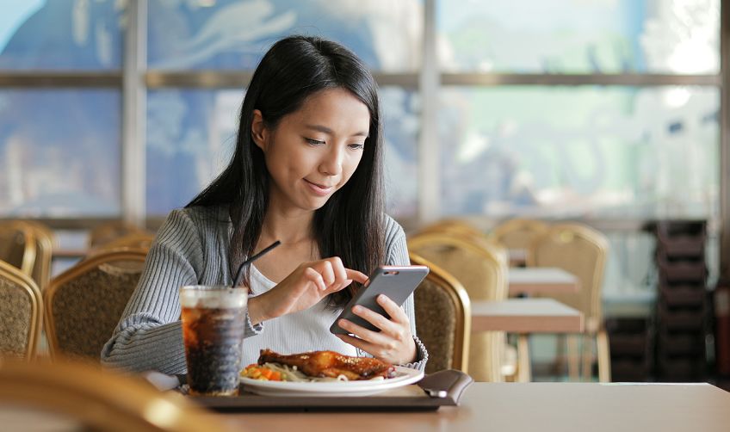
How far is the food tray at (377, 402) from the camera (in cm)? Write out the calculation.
Endpoints: (206, 408), (470, 384)
Actual size ≈ 30.6 cm
Size in pixels = sqrt((470 - 206)^2 + (408 - 384)^2) = 265 px
Focal length ≈ 1000 px
Distance from the camera = focal length * actual size / size in pixels = 1000 * 30.6 / 265 = 115.5 cm
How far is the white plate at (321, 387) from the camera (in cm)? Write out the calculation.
Endpoints: (243, 390), (422, 378)
Actual size ≈ 21.4 cm
Size in pixels = sqrt((422 - 243)^2 + (390 - 378)^2) = 179 px
Distance from the camera = focal length * actual size / size in pixels = 1000 * 21.4 / 179 = 119.6 cm
